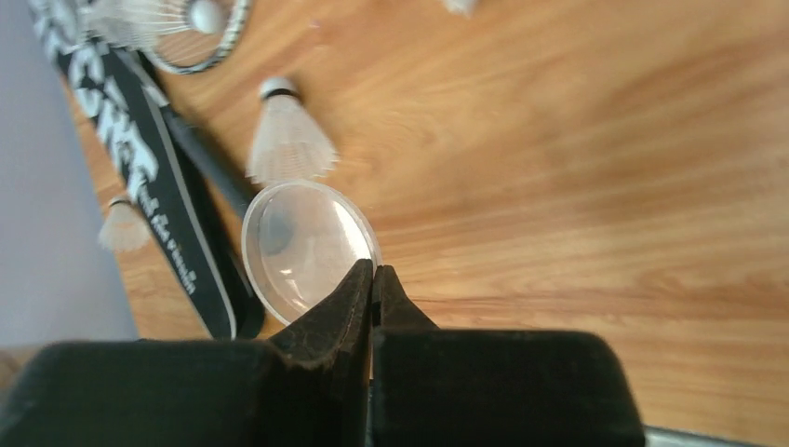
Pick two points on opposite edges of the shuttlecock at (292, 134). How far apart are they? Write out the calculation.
Actual size ≈ 5.2 cm
Endpoints: (258, 128), (330, 141)
Size in the image = √((330 − 258)² + (141 − 128)²) = 73 px
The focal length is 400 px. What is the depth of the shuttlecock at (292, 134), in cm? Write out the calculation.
Distance = focal length × actual size / size in the image = 400 × 5.2 / 73 = 28.5 cm
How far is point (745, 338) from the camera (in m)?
0.167
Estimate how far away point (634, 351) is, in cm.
19.5
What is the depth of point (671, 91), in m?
0.165
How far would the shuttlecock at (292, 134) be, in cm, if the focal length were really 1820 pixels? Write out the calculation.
Distance = focal length × actual size / size in the image = 1820 × 5.2 / 73 = 129.6 cm
